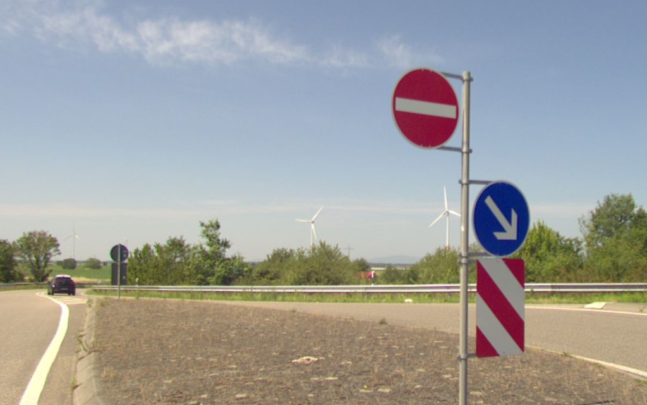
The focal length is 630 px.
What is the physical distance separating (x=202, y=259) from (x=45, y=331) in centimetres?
3258

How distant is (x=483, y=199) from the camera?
15.8ft

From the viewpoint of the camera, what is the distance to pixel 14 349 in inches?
404

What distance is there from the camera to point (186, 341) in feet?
31.7

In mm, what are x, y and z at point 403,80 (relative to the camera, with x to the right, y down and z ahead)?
(593, -867, 4630)

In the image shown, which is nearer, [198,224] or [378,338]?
[378,338]

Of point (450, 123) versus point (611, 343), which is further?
point (611, 343)

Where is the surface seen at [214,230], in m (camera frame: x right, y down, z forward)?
(-7.66, 1.97, 45.28)

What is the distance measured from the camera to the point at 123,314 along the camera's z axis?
15294 millimetres

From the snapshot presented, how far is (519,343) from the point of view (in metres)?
9.47

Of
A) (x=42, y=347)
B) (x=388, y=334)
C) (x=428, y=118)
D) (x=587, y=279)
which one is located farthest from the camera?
(x=587, y=279)

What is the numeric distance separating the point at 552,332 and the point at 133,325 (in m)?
7.83

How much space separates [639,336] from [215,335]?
6.90 meters

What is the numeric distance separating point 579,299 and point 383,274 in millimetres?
37047

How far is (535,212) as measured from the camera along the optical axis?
16.5ft

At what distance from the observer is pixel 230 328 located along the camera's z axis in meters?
11.1

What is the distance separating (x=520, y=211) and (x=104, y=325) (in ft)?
32.3

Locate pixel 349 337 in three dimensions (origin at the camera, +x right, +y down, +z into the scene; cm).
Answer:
(39, 193, 916)

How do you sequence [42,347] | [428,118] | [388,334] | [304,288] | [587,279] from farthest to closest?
[304,288], [587,279], [42,347], [388,334], [428,118]

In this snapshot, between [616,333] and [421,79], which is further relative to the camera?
[616,333]

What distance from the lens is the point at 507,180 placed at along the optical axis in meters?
4.96

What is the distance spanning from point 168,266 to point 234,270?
57.5ft

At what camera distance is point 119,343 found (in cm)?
957
